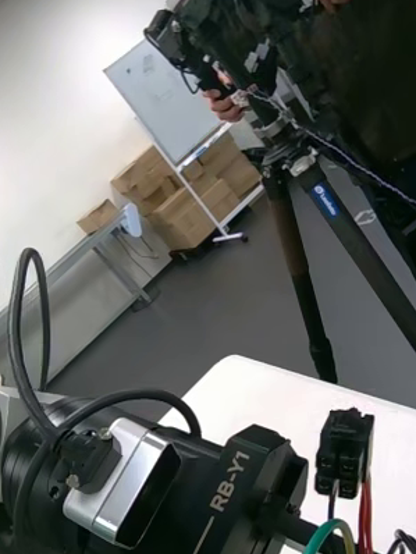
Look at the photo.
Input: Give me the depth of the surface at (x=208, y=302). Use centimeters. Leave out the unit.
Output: 414.3
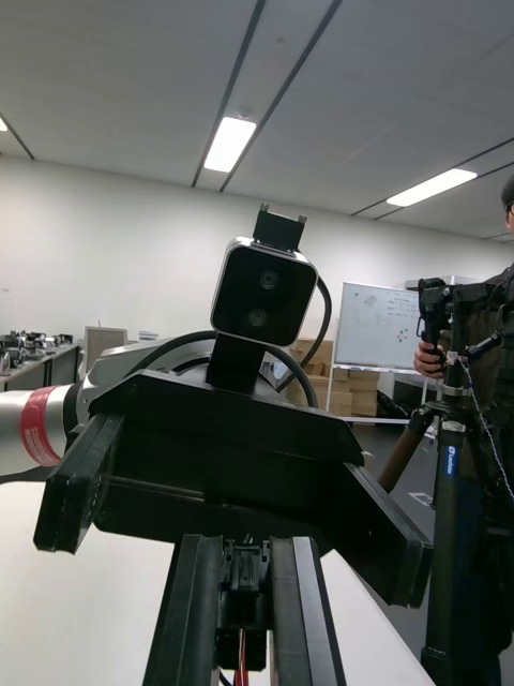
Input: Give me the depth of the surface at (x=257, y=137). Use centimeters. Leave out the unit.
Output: 392.4
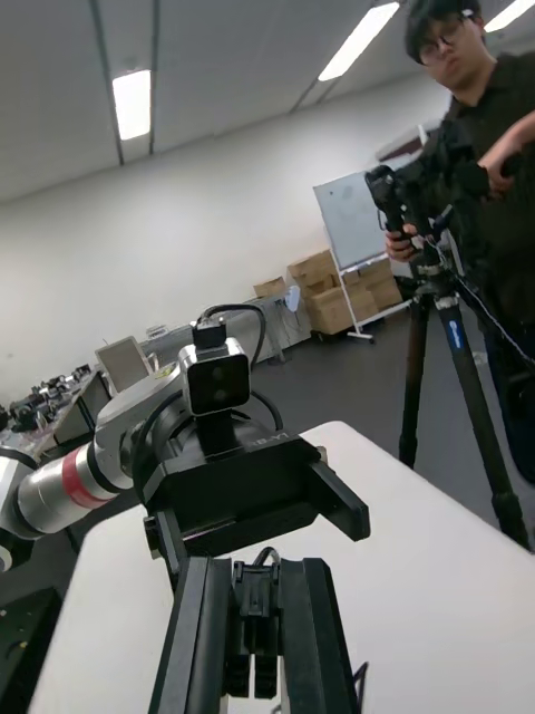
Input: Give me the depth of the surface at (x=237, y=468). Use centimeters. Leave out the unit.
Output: 27.3
